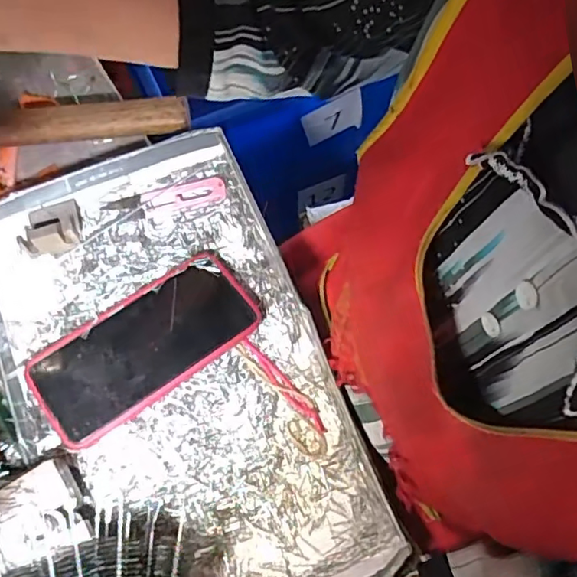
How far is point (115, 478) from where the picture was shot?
0.379 meters

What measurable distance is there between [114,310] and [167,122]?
0.168 metres

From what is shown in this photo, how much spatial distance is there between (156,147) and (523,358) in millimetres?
324

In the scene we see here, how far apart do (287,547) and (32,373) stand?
21.1 centimetres

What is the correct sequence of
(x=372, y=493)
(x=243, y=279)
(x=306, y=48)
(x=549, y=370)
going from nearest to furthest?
(x=549, y=370), (x=306, y=48), (x=372, y=493), (x=243, y=279)

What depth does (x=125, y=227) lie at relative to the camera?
1.516 ft

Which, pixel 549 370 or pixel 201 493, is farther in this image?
pixel 201 493

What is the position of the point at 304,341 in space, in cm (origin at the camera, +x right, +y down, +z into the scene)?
(1.3, 4.1, 43.3)

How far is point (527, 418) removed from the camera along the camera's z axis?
26.7cm

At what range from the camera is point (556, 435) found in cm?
24.8

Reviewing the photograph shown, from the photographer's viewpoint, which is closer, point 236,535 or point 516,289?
point 516,289

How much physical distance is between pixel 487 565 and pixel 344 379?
13.9cm

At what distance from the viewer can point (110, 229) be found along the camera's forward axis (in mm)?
460

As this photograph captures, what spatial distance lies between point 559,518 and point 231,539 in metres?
0.215

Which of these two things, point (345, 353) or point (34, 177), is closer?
point (345, 353)

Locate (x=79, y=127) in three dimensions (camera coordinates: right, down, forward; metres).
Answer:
(-0.173, -0.134, 0.471)

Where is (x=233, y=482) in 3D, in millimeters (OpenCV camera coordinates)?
(-38, 134, 392)

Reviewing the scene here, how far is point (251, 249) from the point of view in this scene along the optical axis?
1.510 feet

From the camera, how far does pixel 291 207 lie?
1.118 meters

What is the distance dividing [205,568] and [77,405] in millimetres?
139

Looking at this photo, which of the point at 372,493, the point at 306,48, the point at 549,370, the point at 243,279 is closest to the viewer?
the point at 549,370

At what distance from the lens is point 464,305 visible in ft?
0.995

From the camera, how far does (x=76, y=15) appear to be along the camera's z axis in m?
0.281
